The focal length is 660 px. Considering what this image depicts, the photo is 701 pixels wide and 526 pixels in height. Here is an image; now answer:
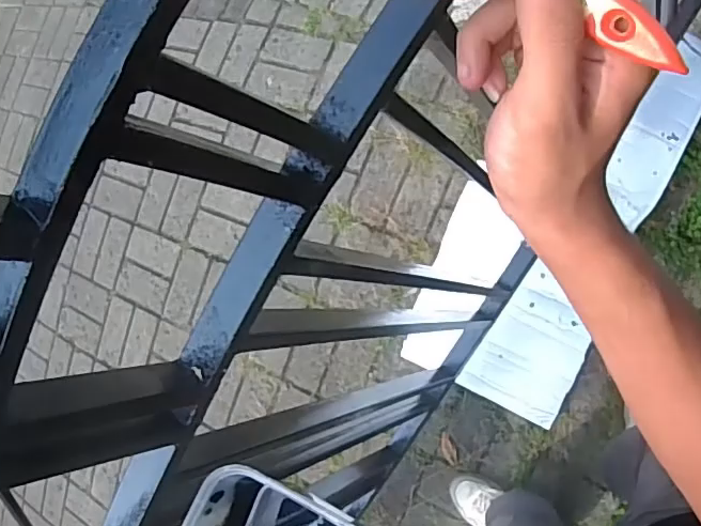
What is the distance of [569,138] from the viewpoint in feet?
0.727

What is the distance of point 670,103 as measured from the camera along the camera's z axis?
121.4 centimetres

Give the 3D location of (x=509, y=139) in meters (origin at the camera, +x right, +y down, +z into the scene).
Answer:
(0.056, -0.046, 0.228)

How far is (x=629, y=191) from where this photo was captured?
126.6 cm

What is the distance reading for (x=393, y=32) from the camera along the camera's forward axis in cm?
43.5

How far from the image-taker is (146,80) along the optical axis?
27.4 cm

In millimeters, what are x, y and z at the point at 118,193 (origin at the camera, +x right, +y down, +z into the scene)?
(-693, -230, 1897)

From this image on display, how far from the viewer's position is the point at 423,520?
1.411m

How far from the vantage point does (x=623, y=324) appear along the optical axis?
0.902 feet

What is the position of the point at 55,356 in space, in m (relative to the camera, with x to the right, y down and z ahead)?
(-0.953, 0.263, 1.955)

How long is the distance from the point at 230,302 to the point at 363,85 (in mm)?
178

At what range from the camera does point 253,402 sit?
1.611 m

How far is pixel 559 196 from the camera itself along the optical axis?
242mm
